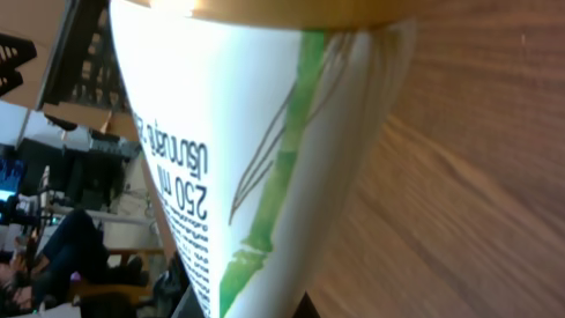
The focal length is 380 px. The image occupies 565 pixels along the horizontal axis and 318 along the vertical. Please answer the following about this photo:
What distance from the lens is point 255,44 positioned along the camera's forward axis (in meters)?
0.046

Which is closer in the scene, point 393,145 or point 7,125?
point 393,145

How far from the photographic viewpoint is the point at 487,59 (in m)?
0.310

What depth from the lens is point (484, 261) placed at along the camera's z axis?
0.277 m

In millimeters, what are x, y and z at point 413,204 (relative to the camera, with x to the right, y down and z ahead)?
(109, 38, 330)

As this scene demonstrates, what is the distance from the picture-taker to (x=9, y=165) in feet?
8.625

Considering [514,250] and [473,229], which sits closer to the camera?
[514,250]

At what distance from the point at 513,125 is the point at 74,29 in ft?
1.542

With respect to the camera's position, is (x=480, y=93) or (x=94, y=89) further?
(x=94, y=89)

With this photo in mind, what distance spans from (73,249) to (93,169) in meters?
1.474

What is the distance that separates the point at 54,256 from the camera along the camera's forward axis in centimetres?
191.8

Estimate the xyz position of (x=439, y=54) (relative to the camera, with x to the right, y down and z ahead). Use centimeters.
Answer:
(13.9, -9.3, 34.4)

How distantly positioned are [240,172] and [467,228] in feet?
0.923

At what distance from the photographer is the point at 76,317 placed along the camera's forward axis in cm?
41.8

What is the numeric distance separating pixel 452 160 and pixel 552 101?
0.076 metres

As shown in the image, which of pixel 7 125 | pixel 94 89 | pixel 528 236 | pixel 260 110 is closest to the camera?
pixel 260 110

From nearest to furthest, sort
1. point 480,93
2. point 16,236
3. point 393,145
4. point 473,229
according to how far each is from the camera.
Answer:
point 473,229 < point 480,93 < point 393,145 < point 16,236

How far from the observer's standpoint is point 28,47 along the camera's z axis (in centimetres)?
31.0

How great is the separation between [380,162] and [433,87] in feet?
0.267

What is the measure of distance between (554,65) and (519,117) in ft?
0.133

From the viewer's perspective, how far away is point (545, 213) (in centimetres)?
25.7

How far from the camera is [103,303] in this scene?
0.445 metres

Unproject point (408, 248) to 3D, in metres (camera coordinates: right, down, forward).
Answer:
(0.103, 0.073, 0.323)
